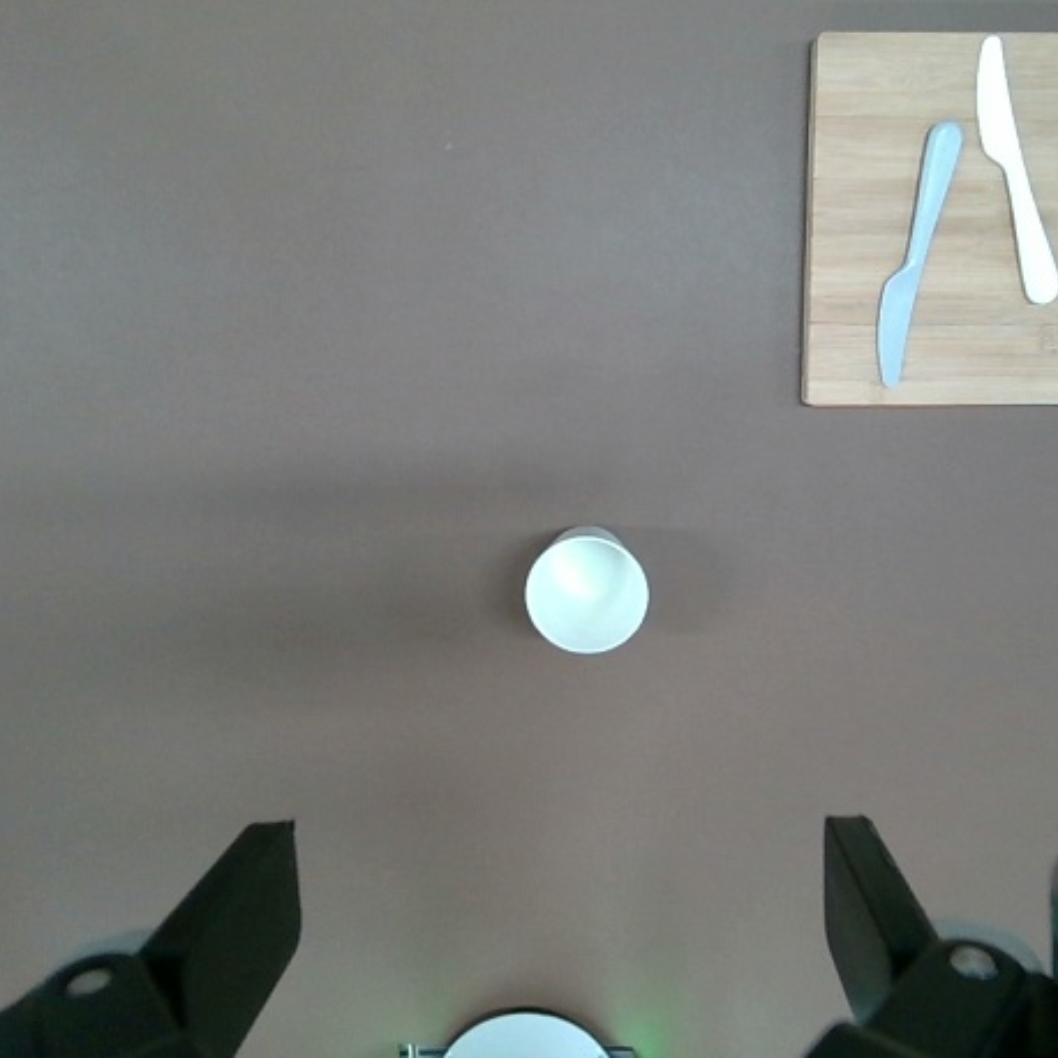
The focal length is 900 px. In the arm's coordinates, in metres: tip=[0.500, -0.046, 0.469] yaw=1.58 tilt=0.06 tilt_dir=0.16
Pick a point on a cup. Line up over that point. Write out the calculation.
Cup: at (585, 583)
Where the gripper would land: (591, 472)
Error right in the image ≈ -0.004 m
Error up in the image ≈ -0.061 m
Image right, in the arm's axes = (cos(yaw), sin(yaw)) = (cos(1.58), sin(1.58)) = (-0.009, 1.000)
Image up, in the arm's axes = (-sin(yaw), cos(yaw)) = (-1.000, -0.009)
Move = error right × image right + error up × image up = -0.004 × (-0.009, 1.000) + (-0.061) × (-1.000, -0.009) = (0.061, -0.003) m
Target = tip + move = (0.500, -0.046) + (0.061, -0.003) = (0.561, -0.049) m
Distance to move = √(0.061² + (-0.003)²) = 0.061 m
Lined up to begin with (within 0.02 m)? 0.061 ≥ 0.02, so no
